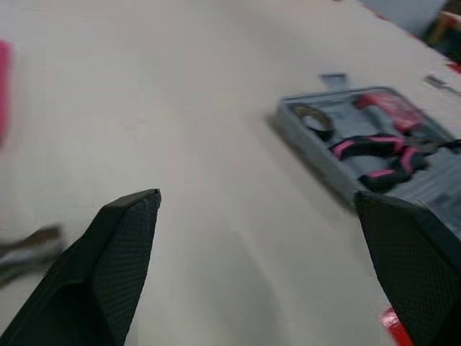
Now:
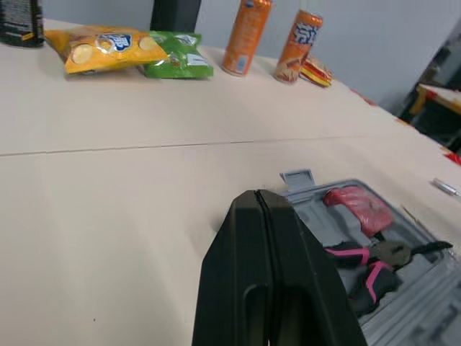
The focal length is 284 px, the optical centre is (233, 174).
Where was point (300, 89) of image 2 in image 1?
out of view
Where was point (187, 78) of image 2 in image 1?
out of view
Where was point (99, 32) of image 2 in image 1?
out of view
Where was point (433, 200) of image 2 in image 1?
[422, 88]
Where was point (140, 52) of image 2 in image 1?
out of view
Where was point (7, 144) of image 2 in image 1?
out of view
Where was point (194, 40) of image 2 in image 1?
out of view
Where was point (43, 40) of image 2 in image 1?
out of view
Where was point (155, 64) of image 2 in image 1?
out of view
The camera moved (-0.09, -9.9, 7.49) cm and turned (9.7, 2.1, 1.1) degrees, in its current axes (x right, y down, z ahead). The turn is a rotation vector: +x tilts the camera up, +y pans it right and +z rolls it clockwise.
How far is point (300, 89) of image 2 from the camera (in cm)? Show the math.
Same point in image 1: out of view, so can't triangulate
Estimated depth ≈ 60.8 cm
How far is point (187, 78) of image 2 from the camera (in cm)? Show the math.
Same point in image 1: out of view, so can't triangulate
Estimated depth ≈ 45.5 cm
